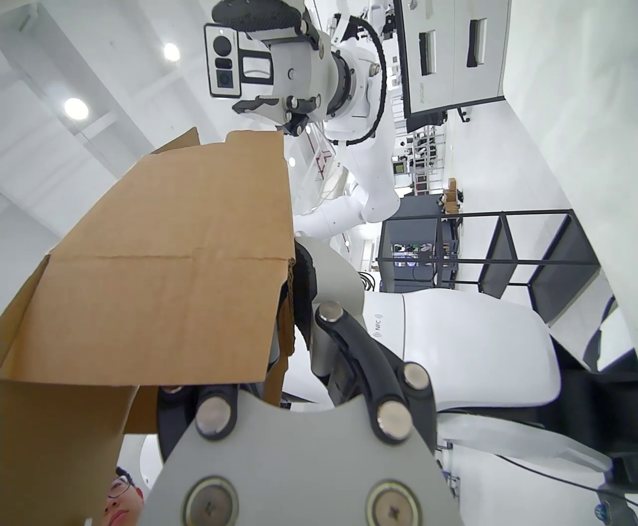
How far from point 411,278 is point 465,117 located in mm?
3192

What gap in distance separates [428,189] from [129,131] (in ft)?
21.514

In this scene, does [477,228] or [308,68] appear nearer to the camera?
[308,68]

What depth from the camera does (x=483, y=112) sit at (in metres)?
3.049

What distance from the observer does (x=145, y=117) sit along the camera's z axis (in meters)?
3.795

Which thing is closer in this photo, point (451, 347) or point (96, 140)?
point (451, 347)

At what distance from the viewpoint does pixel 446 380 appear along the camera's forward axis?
1.009 ft

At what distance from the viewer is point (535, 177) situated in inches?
68.53

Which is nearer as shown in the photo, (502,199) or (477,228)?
(502,199)

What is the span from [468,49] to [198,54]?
5.547 m

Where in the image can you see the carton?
(164, 280)

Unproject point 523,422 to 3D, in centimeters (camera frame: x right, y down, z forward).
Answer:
(27.9, 21.3, 28.4)

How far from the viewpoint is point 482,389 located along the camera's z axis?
28.8cm

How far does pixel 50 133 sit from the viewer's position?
300.8 centimetres

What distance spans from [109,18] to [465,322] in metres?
5.630

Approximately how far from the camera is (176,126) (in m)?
4.188

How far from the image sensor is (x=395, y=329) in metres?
0.366

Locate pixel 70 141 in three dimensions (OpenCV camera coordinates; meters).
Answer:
(-3.399, -1.663, 3.199)
